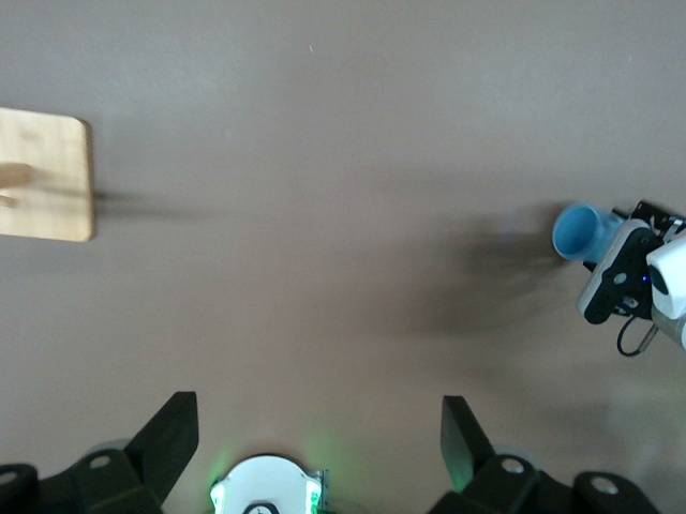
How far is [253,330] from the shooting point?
0.631 m

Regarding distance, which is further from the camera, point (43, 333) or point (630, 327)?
point (630, 327)

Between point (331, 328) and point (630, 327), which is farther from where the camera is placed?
point (630, 327)

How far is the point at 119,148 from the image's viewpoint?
535mm

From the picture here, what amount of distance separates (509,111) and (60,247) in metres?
0.645

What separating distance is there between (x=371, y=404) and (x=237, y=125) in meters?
0.478

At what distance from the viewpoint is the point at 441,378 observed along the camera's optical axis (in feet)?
2.262

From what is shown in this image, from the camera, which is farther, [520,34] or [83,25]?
[520,34]

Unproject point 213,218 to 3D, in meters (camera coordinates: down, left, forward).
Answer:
(-0.059, 0.183, 0.574)

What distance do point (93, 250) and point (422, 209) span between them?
0.464 m

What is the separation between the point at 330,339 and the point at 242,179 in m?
0.274

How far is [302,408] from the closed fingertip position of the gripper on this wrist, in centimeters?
55.1

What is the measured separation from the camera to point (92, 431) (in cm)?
65.7

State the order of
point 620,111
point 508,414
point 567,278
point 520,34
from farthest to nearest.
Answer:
1. point 508,414
2. point 567,278
3. point 620,111
4. point 520,34

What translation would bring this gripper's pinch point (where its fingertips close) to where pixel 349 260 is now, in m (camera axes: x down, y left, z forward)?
(-0.064, -0.016, 0.447)

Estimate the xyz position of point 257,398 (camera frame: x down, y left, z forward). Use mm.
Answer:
(221, 143, 668)

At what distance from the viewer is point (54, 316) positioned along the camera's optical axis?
0.594 meters

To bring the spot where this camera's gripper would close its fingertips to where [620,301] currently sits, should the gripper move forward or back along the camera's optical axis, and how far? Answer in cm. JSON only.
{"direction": "forward", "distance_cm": 25.5}

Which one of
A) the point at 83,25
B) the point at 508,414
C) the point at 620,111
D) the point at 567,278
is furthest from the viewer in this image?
the point at 508,414

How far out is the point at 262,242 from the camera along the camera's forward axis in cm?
59.1

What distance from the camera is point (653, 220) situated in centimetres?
41.2

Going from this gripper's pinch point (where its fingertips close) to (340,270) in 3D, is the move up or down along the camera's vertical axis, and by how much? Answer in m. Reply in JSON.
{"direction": "up", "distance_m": 0.049}

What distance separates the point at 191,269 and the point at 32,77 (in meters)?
0.298

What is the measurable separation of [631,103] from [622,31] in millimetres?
96

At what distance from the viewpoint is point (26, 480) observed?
0.319 feet

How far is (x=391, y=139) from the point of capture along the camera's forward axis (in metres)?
0.564

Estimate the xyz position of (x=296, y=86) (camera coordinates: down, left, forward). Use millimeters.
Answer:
(-226, 64, 533)
